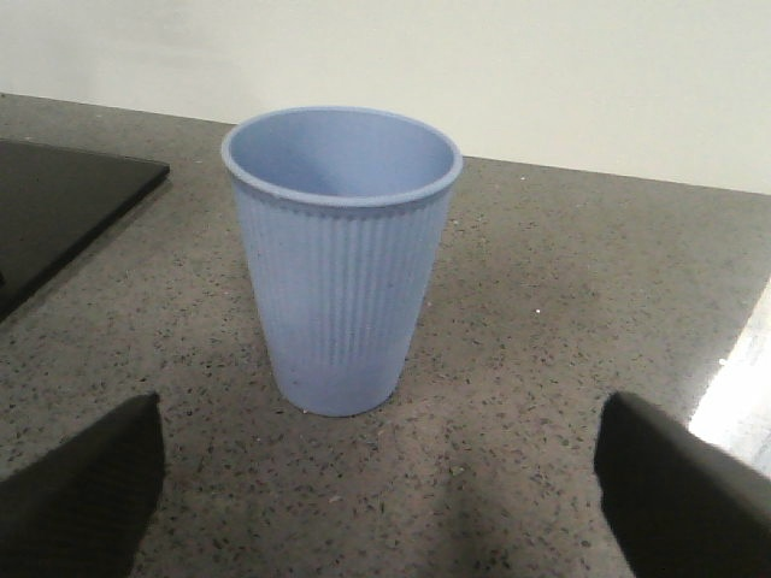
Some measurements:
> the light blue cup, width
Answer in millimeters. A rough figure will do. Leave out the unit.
69
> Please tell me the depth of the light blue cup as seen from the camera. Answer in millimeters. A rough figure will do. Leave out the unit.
249
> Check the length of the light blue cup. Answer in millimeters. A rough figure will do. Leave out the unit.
116
